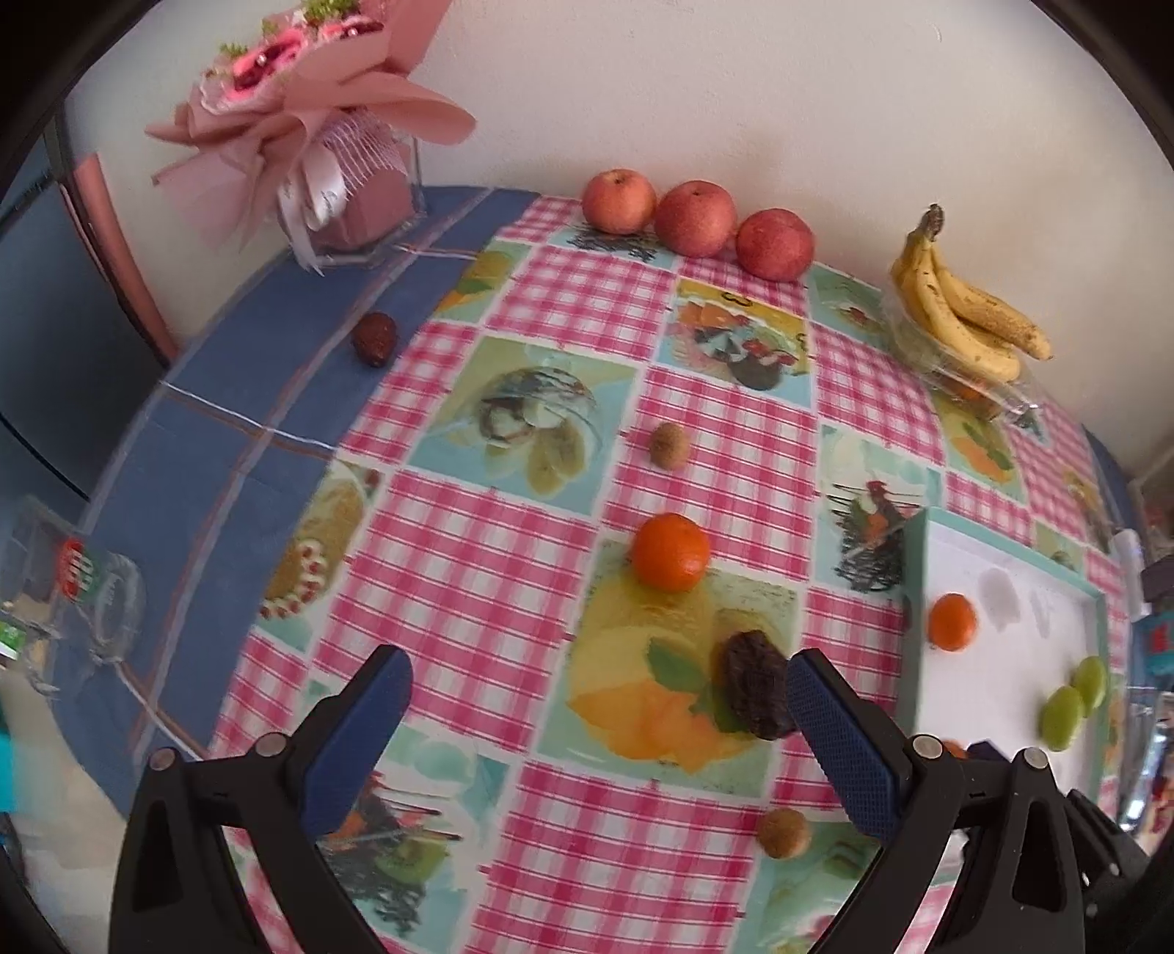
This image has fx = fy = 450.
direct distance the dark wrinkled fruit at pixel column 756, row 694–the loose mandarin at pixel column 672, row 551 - 78 millimeters.
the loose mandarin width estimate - 39 millimeters.
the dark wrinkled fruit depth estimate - 184 millimeters.
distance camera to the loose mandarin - 206 millimeters.
